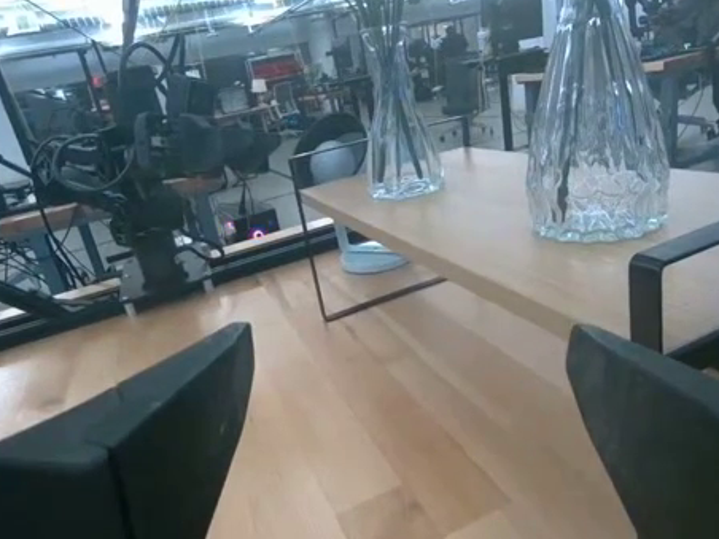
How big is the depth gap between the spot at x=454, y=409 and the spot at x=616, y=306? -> Approx. 192 millimetres.
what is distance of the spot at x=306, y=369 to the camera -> Approx. 477 millimetres.
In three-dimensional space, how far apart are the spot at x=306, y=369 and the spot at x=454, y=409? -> Approx. 152 millimetres.
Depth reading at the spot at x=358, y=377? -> Approx. 449 millimetres.
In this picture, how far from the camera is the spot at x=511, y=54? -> Approx. 4141 millimetres.
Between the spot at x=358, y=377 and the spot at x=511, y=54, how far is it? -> Approx. 4295 millimetres.
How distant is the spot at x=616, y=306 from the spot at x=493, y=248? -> Approx. 86 millimetres.
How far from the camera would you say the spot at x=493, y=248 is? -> Approx. 270 millimetres.
